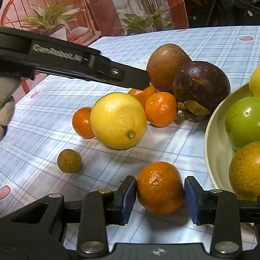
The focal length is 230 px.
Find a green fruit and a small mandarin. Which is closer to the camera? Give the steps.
Green fruit: at (254, 122), depth ≈ 15.6 cm
Small mandarin: at (159, 188), depth ≈ 13.0 cm
Compare the depths: 13.0 < 15.6
Closer to the camera: small mandarin
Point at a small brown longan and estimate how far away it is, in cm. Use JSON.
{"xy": [69, 160], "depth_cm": 22.1}
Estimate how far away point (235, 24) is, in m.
1.103
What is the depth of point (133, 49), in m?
0.487
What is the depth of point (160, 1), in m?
1.071
